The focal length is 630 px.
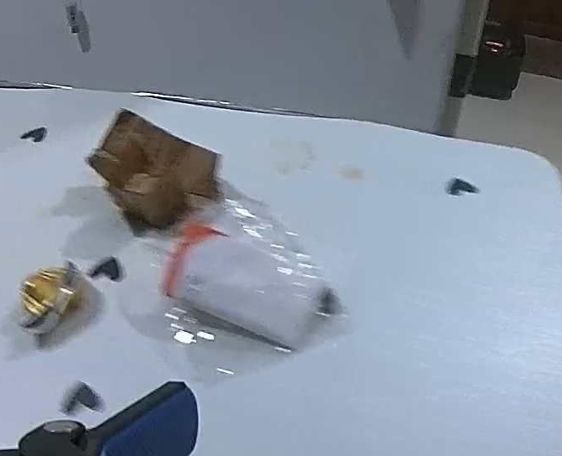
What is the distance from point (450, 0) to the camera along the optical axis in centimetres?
79.8

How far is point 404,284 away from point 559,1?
2741 mm

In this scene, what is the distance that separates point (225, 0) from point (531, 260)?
603 mm

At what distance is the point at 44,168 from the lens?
0.557 m

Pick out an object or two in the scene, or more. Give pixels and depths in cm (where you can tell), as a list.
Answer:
- white table (423, 303): 43.8 cm
- crumpled brown cardboard box (154, 168): 50.7 cm
- crushed gold foil wrapper (49, 294): 40.3 cm
- clear plastic bag (247, 286)

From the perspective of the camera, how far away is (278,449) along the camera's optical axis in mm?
347

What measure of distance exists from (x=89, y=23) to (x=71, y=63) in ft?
0.268

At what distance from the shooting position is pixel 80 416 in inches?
14.18

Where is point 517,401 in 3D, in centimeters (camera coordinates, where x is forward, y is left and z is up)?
(36.9, -14.9, -11.2)

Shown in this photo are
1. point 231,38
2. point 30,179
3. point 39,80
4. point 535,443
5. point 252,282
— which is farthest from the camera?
point 39,80

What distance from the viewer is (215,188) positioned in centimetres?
50.9

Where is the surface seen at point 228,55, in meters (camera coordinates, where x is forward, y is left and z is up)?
(0.921, 0.085, 0.258)

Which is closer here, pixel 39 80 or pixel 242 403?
pixel 242 403

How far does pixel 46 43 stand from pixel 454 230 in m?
0.782

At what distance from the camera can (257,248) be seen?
415 mm

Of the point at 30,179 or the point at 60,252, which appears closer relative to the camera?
the point at 60,252

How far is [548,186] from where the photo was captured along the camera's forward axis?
1.811 feet

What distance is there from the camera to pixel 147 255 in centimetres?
47.1
